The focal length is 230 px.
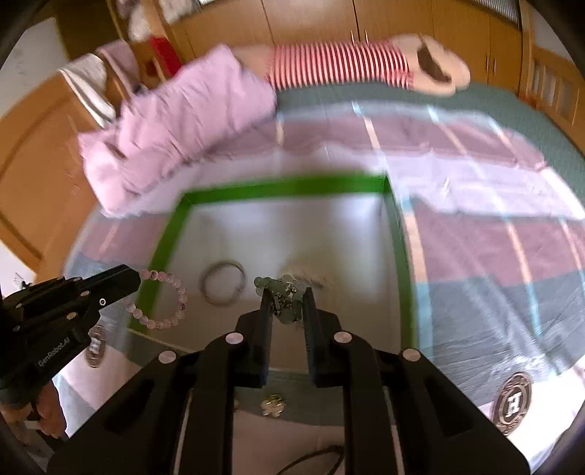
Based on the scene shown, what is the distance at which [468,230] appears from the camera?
239 mm

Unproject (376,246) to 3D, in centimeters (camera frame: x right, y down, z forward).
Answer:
(10.6, 1.0, 25.8)

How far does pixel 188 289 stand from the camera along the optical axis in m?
0.278

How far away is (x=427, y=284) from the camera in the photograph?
0.218 metres

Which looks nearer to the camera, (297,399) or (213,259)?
(297,399)

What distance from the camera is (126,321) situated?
0.267m

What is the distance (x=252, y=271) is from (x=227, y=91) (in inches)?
17.65

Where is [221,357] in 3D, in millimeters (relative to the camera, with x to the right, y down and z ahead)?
(-22, 39, 64)

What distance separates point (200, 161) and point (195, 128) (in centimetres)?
8.1

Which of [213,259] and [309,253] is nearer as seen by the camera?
[309,253]

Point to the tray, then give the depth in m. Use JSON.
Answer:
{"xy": [281, 186], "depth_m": 0.267}

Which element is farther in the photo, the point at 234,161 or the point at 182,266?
the point at 234,161

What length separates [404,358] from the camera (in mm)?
60

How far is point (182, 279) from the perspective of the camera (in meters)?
0.285

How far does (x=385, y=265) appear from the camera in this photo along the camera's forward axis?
9.28 inches

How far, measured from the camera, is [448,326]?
18.4 centimetres

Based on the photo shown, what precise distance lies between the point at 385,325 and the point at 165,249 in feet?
0.899

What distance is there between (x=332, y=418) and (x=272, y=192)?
0.265 m
